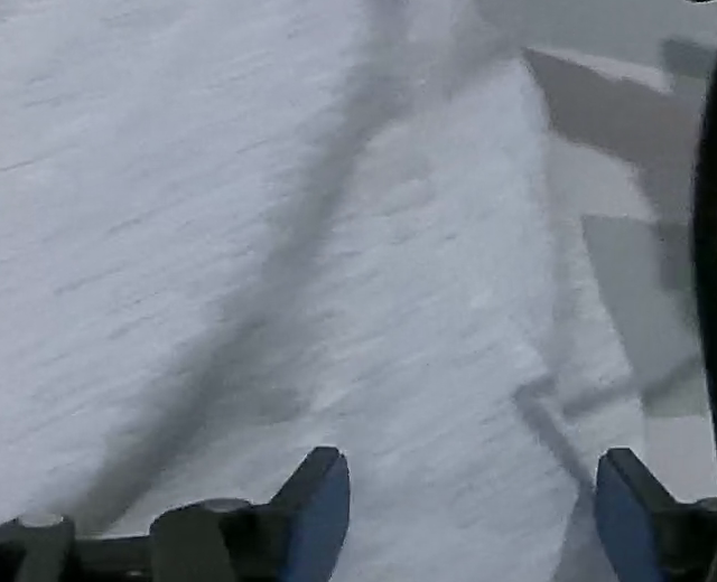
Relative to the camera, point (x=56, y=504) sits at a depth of 15.1 cm.
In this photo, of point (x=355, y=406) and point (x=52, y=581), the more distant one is point (x=355, y=406).
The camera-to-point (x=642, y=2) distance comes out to 31.3 cm.
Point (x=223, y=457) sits 16.6 cm from the camera.
